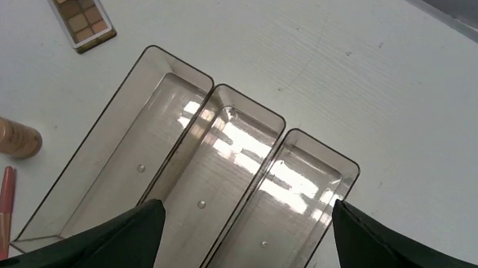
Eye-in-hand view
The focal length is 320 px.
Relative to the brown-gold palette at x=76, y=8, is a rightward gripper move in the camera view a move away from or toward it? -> away from
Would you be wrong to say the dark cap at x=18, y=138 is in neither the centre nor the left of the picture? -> yes
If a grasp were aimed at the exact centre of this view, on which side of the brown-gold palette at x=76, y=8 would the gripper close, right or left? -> right
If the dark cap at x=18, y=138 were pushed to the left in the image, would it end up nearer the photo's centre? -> no
